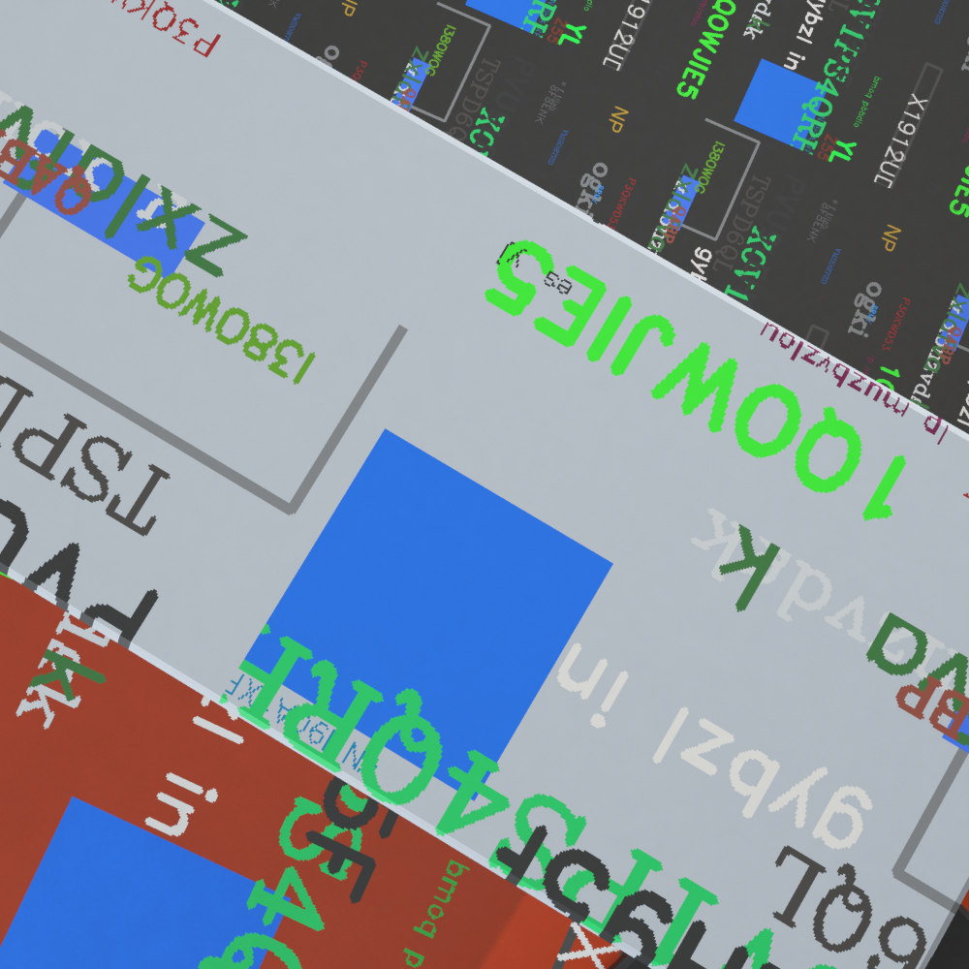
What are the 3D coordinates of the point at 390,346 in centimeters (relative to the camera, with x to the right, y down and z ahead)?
(-0.9, -1.3, 13.2)

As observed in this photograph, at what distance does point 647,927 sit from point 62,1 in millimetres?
101

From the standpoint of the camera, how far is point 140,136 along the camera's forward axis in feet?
0.441

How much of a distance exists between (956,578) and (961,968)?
1.066 feet

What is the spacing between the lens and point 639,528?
13.0 cm

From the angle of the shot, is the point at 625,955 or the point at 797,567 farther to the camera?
the point at 625,955

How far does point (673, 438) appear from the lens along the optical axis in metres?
0.131

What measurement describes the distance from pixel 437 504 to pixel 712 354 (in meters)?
0.029

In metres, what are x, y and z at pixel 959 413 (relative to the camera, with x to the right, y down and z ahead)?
(0.377, -0.056, 1.143)

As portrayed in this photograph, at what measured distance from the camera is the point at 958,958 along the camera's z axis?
1.354 ft

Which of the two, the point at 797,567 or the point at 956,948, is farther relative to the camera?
the point at 956,948

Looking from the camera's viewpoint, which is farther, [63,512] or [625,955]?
[625,955]

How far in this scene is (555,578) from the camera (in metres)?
0.130

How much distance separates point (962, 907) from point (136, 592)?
1.151 feet

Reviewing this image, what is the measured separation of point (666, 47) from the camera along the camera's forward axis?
1.178m

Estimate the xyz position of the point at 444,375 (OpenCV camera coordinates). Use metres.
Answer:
(-0.004, -0.010, 0.132)

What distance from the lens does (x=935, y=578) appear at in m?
0.130

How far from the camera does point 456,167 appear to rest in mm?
134

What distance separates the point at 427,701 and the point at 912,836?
44mm

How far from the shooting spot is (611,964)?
0.420m
